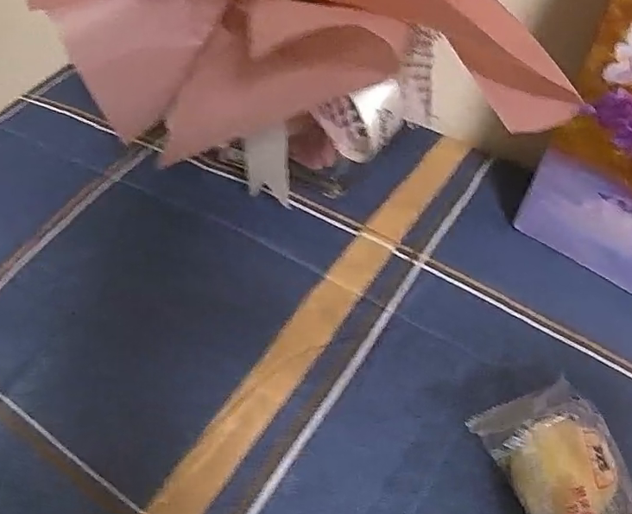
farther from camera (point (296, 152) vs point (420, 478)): point (296, 152)
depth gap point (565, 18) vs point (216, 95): 7.3cm
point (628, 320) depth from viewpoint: 32.8cm
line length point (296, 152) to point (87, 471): 25.0cm
